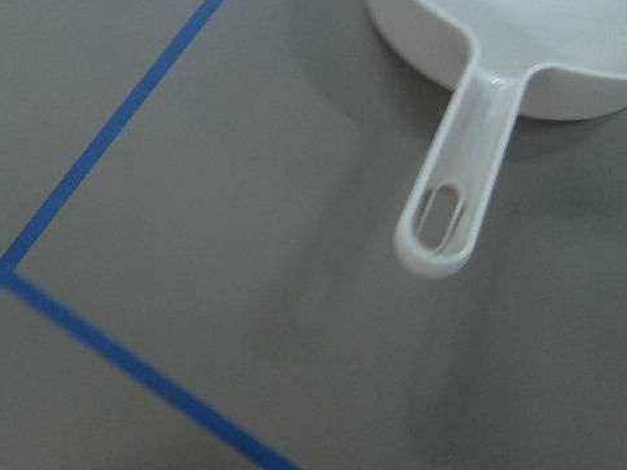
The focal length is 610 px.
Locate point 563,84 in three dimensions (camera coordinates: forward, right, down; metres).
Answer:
(0.319, 0.129, -0.078)

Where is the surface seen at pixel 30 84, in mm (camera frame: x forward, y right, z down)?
(356, -168, -90)

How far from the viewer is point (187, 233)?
0.334 m

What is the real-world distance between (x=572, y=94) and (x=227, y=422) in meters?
0.247

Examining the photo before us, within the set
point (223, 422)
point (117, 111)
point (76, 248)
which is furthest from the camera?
point (117, 111)

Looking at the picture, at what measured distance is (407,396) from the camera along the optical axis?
0.315 m

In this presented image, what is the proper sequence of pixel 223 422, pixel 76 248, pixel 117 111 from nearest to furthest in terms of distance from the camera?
pixel 223 422 → pixel 76 248 → pixel 117 111

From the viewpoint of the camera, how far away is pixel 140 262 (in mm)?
329

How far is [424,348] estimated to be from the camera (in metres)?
0.322

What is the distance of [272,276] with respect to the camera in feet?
1.081

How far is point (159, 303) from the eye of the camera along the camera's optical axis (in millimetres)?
323

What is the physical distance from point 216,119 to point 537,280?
0.662 feet

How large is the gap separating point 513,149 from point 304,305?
153 millimetres

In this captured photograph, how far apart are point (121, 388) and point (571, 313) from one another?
0.240 meters

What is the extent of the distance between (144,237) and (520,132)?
22.5 cm

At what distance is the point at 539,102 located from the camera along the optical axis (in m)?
0.336

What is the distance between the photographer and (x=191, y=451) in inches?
11.85

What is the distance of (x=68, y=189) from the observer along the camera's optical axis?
33.9 centimetres

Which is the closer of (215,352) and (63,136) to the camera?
(215,352)

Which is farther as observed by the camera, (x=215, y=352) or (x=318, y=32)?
(x=318, y=32)

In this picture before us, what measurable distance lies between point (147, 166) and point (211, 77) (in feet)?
0.221

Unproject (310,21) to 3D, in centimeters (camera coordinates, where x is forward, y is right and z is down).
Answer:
(37.7, -0.2, -13.2)

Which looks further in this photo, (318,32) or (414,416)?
(318,32)
